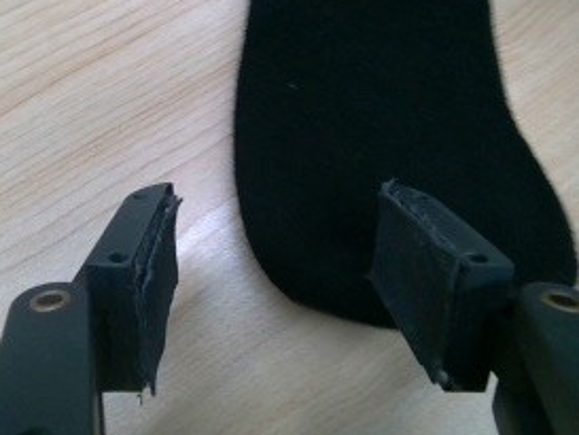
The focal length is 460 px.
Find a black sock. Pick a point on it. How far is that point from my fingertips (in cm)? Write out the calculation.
Where the fingertips would meet: at (266, 223), depth ≈ 11.4 cm
Black sock: at (372, 107), depth ≈ 13.8 cm
Ahead = object depth − fingertip depth = 13.8 − 11.4 = 2.4 cm
Right of the fingertips ≈ 3.4 cm
Down from the fingertips ≈ -3.3 cm
Straight-line distance = √(ahead² + right² + down²) = √(2.4² + 3.4² + (-3.3)²) = 5.3 cm
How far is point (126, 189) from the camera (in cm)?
13.5
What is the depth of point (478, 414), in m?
0.112
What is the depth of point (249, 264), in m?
0.127
